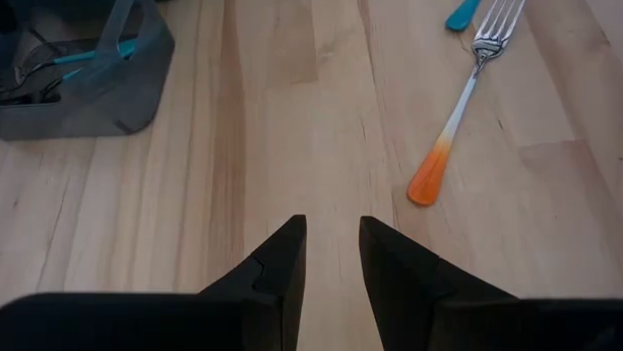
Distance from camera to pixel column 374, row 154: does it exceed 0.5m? No
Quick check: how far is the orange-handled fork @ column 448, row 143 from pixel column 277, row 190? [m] 0.133m
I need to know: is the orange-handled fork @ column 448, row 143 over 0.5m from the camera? No
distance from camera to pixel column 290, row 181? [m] 0.254m
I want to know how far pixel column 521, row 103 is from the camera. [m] 0.252m
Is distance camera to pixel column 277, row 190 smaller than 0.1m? No
